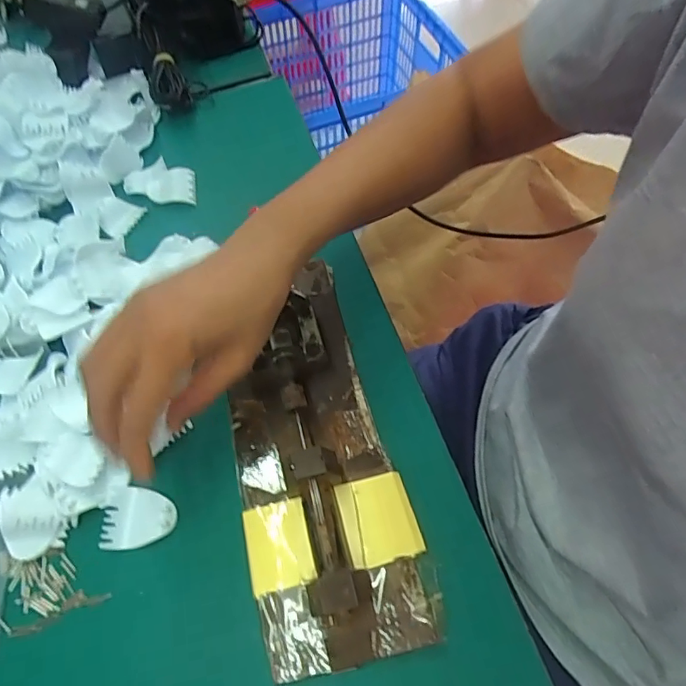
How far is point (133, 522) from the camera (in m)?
0.33
